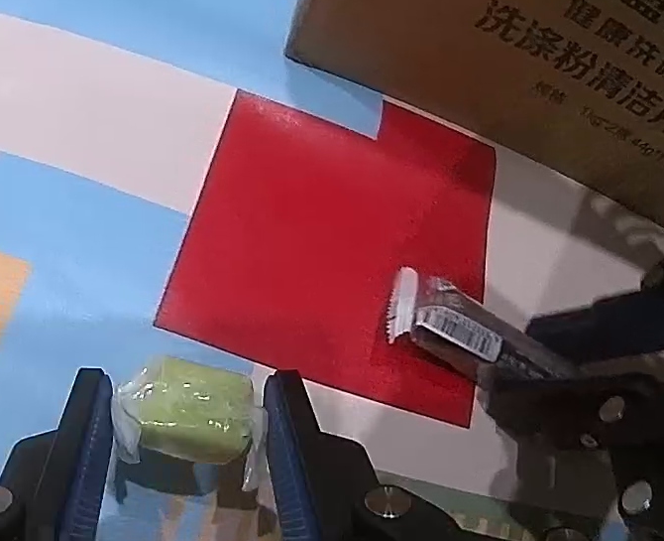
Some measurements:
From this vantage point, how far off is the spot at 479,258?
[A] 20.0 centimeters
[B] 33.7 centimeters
[A] 20.0 centimeters
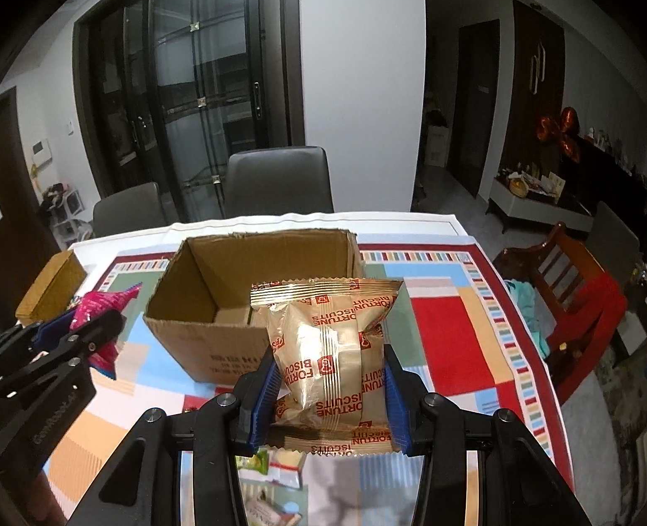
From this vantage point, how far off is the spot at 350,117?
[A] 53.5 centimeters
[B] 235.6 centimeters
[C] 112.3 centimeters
[C] 112.3 centimeters
